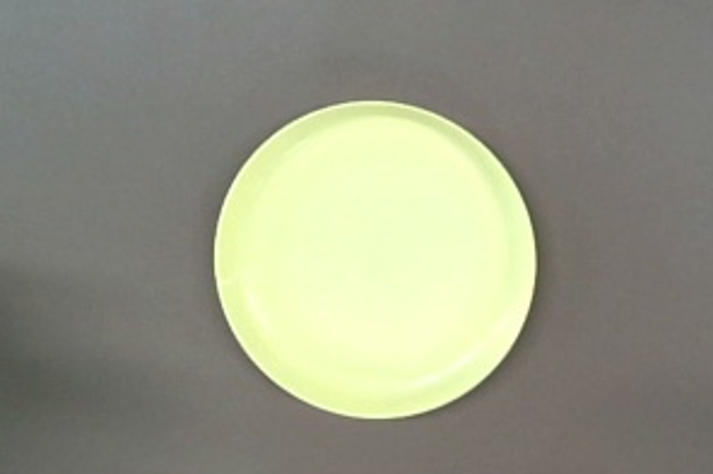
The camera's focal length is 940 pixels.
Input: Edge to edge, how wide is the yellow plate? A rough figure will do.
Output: 186 mm
